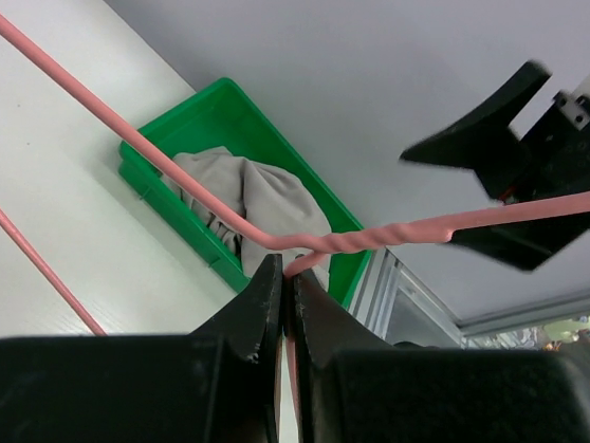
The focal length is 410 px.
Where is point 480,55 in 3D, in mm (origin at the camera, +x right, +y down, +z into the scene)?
(243, -217, 538)

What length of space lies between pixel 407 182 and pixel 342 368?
69.8 centimetres

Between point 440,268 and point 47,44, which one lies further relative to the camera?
point 440,268

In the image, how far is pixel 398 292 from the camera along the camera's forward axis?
31.78 inches

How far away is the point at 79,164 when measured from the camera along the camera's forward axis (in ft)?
1.625

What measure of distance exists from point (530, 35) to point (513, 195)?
287 millimetres

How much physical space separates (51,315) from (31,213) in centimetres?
11.5

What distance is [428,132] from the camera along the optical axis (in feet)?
2.069

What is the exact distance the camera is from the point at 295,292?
107 millimetres

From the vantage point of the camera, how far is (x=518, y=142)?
0.329 meters

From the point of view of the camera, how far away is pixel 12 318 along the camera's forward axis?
1.287ft

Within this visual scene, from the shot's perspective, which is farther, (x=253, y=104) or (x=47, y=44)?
(x=253, y=104)

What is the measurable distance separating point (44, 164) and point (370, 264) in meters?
0.555

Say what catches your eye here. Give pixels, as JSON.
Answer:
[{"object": "bare pink hanger", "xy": [384, 235]}]

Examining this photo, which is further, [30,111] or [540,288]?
[540,288]

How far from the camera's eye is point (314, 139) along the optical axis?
0.709m

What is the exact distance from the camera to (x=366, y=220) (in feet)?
2.586

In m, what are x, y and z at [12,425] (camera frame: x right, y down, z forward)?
(-0.021, 0.015, 0.030)
